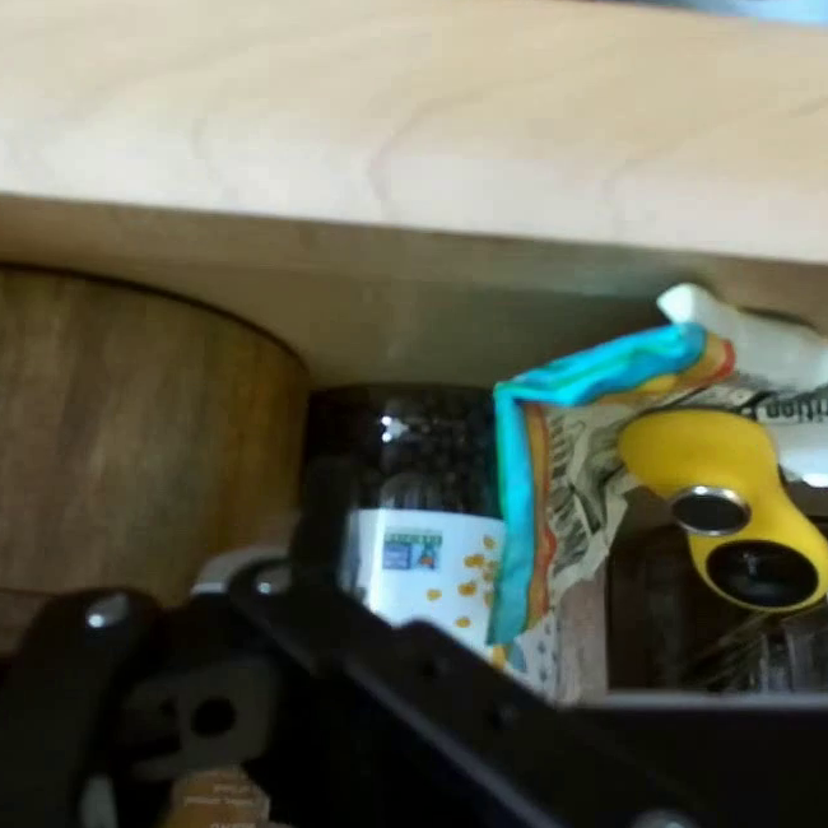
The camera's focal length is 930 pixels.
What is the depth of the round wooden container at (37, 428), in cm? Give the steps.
True size ≈ 6.0 cm
Edges: (14, 638), (69, 274)
Size in pixels = sqrt((69 - 14)^2 + (638 - 274)^2) = 368 px
Distance = focal length * true size / size in pixels = 930 * 6.0 / 368 = 15.2 cm
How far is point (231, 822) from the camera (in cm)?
20.4
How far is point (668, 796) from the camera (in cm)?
7.2
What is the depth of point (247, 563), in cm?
11.6
